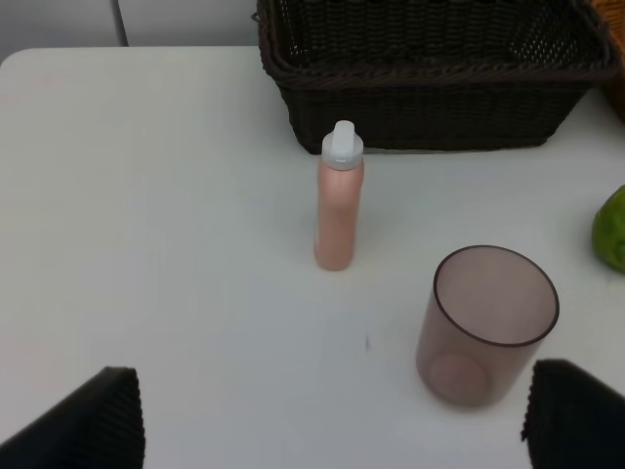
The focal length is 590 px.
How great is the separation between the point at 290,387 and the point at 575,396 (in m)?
0.32

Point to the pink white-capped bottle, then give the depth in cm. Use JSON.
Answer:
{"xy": [339, 198], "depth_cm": 41.0}

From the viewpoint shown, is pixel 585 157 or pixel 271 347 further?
pixel 585 157

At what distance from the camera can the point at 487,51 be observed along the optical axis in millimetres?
664

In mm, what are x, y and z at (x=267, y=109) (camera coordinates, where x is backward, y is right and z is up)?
(-596, -51, 130)

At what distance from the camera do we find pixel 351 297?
456 mm

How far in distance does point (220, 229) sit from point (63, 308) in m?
0.13

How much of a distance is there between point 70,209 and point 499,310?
35.2 centimetres

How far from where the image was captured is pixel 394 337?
1.429 feet

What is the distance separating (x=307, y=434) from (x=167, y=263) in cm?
17.6

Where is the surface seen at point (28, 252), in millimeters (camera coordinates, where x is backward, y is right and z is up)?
(-470, -227, -10)

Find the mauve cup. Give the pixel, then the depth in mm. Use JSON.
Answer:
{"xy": [485, 325], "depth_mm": 401}

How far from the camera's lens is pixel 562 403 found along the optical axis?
0.11m

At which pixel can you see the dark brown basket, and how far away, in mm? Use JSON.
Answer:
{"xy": [430, 98], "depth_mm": 497}

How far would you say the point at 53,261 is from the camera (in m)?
0.47

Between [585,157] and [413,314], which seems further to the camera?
[585,157]

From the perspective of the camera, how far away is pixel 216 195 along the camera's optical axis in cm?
51.8

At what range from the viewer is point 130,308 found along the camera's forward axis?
442 millimetres

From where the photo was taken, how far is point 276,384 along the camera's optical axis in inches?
16.09

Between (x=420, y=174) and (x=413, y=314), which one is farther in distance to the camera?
(x=420, y=174)
